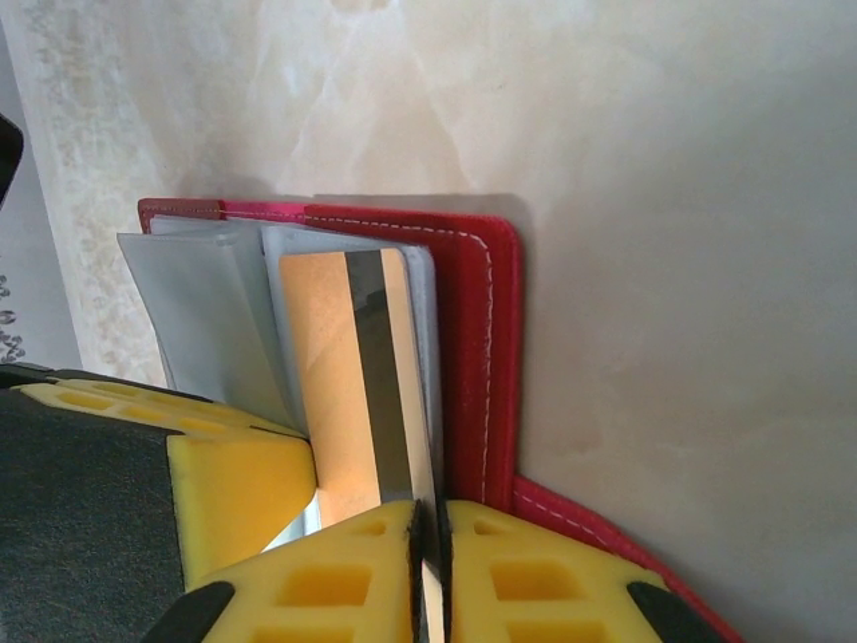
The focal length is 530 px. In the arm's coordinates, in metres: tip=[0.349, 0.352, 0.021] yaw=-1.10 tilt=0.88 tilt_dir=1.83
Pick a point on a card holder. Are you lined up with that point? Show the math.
Card holder: pixel (485, 322)
Going straight down, the gripper lands at: (434, 525)
Gap right in the image ≈ 0.007 m
Gap up in the image ≈ 0.038 m
Image right, in the arm's axes = (cos(yaw), sin(yaw)) = (cos(-1.10), sin(-1.10)) = (0.454, -0.891)
Image up, in the arm's axes = (-sin(yaw), cos(yaw)) = (0.891, 0.454)
Move = gap right · image right + gap up · image up = 0.007 · (0.454, -0.891) + 0.038 · (0.891, 0.454) = (0.037, 0.011) m
New position = tip + move = (0.349, 0.352) + (0.037, 0.011) = (0.386, 0.363) m
Distance to move = √(0.037² + 0.011²) = 0.039 m
Lined up (within 0.02 m)? 0.039 ≥ 0.02, so no
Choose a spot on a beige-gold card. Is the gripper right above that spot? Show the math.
Beige-gold card: pixel (335, 375)
Going straight down, the gripper lands at: (434, 525)
Gap right in the image ≈ -0.032 m
Gap up in the image ≈ 0.019 m
Image right, in the arm's axes = (cos(yaw), sin(yaw)) = (cos(-1.10), sin(-1.10)) = (0.454, -0.891)
Image up, in the arm's axes = (-sin(yaw), cos(yaw)) = (0.891, 0.454)
Move = gap right · image right + gap up · image up = -0.032 · (0.454, -0.891) + 0.019 · (0.891, 0.454) = (0.002, 0.037) m
New position = tip + move = (0.349, 0.352) + (0.002, 0.037) = (0.351, 0.389) m
Distance to move = √(0.002² + 0.037²) = 0.037 m
Lined up (within 0.02 m)? 0.037 ≥ 0.02, so no
